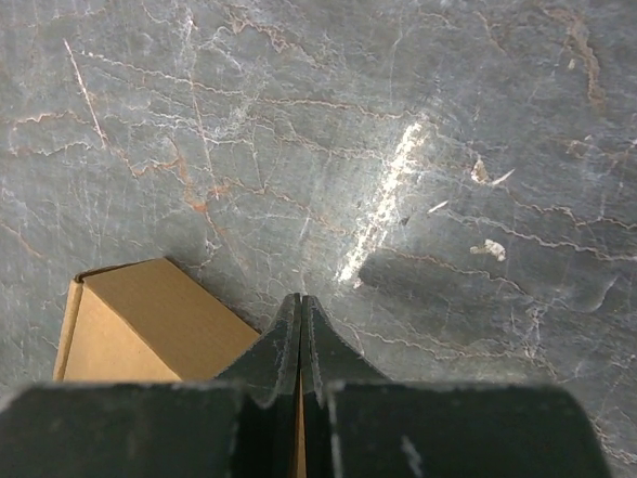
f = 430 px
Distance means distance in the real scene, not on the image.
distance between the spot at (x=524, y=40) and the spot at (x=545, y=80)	1.3 centimetres
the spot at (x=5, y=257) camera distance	32.5 centimetres
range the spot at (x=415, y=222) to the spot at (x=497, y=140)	3.8 centimetres
